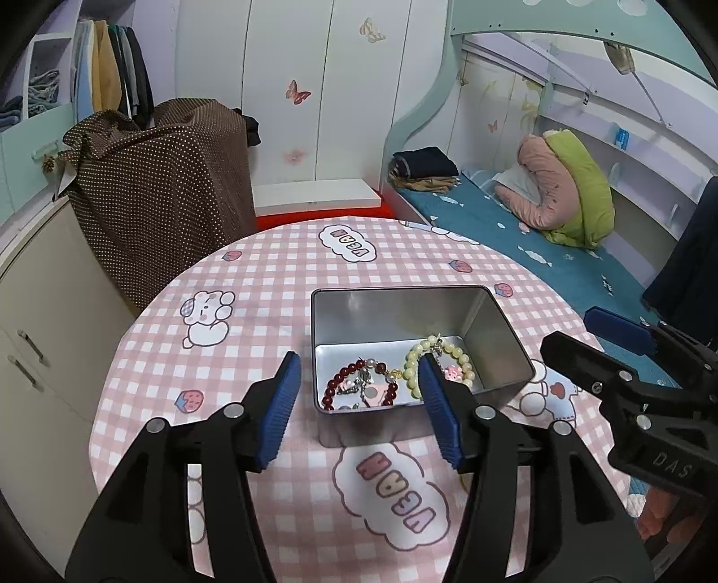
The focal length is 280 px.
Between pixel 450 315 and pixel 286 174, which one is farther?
pixel 286 174

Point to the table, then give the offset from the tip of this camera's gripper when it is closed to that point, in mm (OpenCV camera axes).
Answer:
(269, 287), offset (-97, -36, 159)

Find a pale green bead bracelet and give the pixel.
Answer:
(451,350)

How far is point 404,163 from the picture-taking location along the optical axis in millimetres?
1243

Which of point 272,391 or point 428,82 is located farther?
point 428,82

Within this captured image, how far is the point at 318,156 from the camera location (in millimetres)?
1326

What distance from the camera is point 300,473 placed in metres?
0.153

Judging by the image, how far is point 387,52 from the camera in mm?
1010

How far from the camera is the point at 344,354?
233mm

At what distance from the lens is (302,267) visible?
12.65 inches

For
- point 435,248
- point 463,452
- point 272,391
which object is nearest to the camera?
point 463,452

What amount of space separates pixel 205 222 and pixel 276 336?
54.9 centimetres

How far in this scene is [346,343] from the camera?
0.787 feet

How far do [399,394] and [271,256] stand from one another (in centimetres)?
22.7

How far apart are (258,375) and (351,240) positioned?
0.227 metres

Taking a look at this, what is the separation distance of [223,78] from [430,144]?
46.71 inches

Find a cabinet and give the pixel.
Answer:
[41,341]

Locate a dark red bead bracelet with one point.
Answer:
[339,379]

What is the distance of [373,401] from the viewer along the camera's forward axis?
0.199m

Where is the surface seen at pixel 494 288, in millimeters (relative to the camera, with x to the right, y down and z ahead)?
(172, -1, 324)

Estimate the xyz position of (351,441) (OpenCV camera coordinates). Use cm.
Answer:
(-0.5, 10.2, 16.4)

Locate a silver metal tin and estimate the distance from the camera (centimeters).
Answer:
[404,314], 22.3 centimeters
